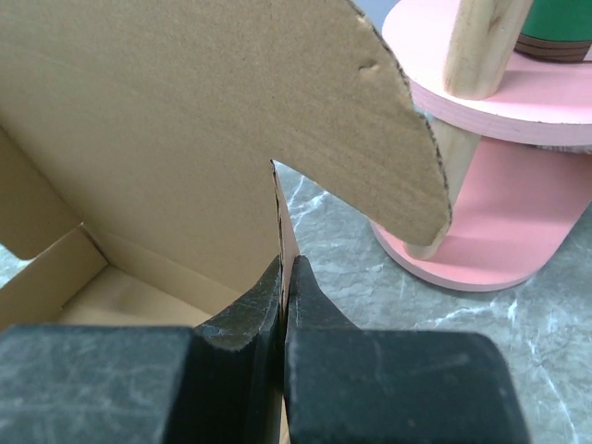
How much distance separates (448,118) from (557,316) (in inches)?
8.84

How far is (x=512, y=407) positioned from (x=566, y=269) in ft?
1.246

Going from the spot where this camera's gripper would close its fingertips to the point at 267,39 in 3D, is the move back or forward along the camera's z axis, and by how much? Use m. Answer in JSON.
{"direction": "back", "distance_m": 0.064}

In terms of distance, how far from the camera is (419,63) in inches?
8.40

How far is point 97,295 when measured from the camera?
0.354 meters

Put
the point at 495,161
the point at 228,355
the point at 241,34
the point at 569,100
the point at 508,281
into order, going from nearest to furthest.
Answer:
the point at 228,355
the point at 241,34
the point at 569,100
the point at 508,281
the point at 495,161

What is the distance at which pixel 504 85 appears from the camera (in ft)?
0.627

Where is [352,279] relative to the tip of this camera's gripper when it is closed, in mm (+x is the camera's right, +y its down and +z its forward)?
(53, 38, 198)

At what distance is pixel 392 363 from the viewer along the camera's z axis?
0.032m

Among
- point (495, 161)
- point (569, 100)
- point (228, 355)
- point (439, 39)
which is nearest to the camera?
point (228, 355)

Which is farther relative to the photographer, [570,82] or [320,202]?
[320,202]

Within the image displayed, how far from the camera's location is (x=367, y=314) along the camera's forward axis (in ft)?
1.069

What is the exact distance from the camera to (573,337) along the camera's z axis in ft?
0.977

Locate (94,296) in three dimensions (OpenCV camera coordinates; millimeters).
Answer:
(-204, 75, 354)

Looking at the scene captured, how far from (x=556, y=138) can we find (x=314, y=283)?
6.00 inches

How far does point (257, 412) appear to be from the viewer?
2.54 inches

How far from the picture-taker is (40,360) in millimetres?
32

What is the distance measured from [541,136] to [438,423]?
0.195m

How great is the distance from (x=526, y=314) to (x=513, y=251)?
0.183 ft

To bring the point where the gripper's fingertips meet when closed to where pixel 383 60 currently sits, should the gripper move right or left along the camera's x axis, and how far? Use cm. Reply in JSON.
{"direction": "right", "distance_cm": 2.1}

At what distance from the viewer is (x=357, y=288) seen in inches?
13.43

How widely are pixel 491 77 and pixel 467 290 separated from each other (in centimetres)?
19.6

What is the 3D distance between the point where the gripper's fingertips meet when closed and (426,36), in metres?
0.180

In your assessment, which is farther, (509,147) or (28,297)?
(509,147)

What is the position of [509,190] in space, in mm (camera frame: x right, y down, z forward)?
(204, -30, 357)

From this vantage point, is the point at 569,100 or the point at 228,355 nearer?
the point at 228,355

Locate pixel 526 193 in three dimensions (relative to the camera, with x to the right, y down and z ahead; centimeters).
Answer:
(21.9, -2.6, 35.3)
